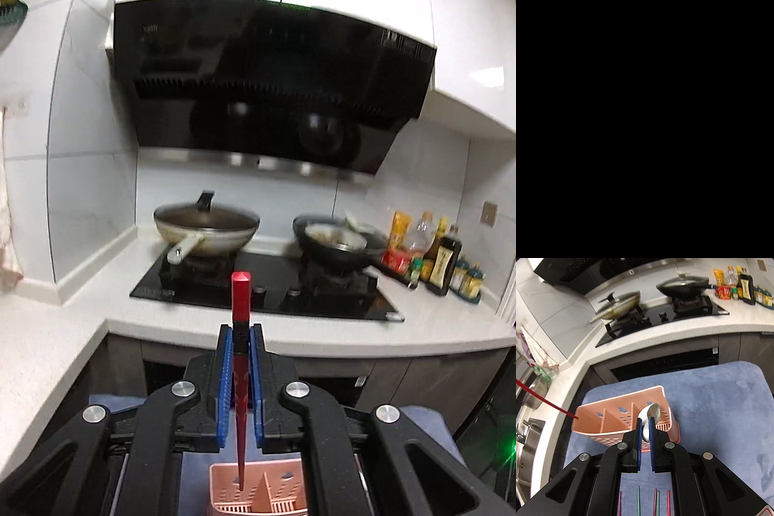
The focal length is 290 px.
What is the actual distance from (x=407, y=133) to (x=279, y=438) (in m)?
1.280

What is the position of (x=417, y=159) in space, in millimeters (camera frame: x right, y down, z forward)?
(688, -416, 1067)

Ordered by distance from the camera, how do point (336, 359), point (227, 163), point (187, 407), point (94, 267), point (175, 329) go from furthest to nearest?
point (227, 163) → point (94, 267) → point (336, 359) → point (175, 329) → point (187, 407)

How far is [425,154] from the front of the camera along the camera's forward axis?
105.8 cm

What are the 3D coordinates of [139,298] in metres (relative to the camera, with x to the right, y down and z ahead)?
(-0.299, 0.105, 0.691)

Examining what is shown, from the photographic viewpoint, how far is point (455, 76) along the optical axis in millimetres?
586

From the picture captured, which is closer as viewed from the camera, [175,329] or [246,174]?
[175,329]

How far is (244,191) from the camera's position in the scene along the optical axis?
1.099m

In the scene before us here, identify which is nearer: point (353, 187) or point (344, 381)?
point (344, 381)

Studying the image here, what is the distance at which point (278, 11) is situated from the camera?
0.528 m

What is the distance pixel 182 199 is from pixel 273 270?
455mm

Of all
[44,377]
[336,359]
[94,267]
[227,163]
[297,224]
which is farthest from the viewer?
[227,163]

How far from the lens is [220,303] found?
2.397 feet

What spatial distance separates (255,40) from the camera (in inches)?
23.06

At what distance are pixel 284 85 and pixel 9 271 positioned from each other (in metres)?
0.849

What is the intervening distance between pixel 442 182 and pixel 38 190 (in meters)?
1.467

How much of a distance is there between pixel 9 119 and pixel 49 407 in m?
0.617

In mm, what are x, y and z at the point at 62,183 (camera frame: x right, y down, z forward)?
(-453, -174, 552)

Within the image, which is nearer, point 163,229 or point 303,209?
point 163,229

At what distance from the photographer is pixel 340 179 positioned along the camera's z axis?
109.3cm

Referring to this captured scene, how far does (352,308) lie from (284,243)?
452mm

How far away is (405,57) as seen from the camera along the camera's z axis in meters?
0.574

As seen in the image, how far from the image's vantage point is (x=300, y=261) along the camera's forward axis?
1.036 metres
